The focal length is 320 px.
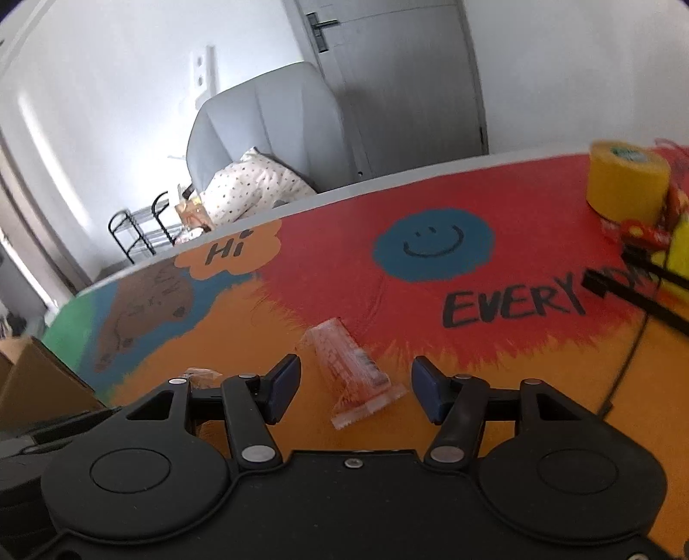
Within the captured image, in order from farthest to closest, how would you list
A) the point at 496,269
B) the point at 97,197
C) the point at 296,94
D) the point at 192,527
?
the point at 97,197, the point at 296,94, the point at 496,269, the point at 192,527

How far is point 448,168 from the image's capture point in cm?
33.5

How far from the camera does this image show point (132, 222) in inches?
77.54

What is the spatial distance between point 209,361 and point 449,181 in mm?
281

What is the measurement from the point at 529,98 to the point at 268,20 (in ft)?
4.326

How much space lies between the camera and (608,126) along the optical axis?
56.7cm

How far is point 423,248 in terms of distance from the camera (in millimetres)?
245

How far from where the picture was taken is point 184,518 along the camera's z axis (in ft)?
0.116

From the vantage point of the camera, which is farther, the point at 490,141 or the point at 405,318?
the point at 490,141

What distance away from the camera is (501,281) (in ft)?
0.649

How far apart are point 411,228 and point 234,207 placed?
2.154ft

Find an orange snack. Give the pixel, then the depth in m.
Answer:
(351, 370), 0.159 m

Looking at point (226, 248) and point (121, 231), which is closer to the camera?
point (226, 248)

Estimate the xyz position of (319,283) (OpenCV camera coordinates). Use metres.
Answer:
(-0.027, -0.001, 0.250)

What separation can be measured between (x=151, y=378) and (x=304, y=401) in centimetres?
15.1

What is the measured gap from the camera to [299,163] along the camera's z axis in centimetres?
85.7

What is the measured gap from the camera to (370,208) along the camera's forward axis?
31.2 centimetres

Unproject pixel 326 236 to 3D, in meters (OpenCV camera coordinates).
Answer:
(-0.025, -0.045, 0.297)

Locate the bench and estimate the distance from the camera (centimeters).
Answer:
(495, 353), 16.3 centimeters
